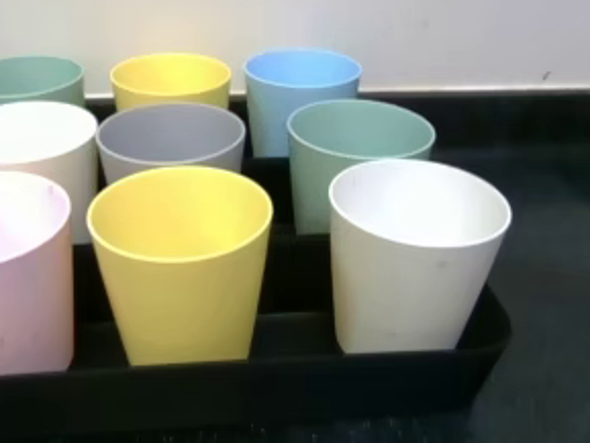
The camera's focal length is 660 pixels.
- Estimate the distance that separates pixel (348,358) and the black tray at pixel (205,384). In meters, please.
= 0.058
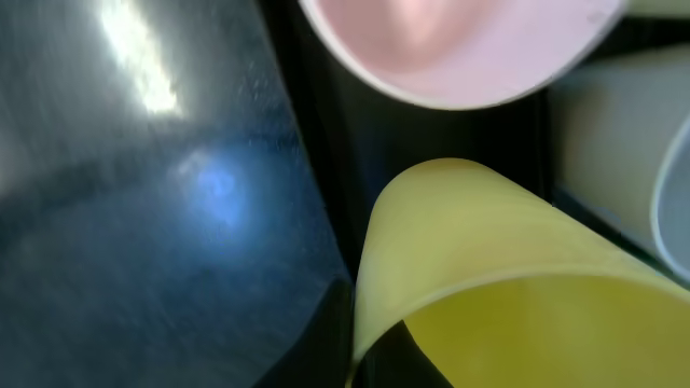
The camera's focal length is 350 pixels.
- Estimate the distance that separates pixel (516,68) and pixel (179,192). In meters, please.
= 0.145
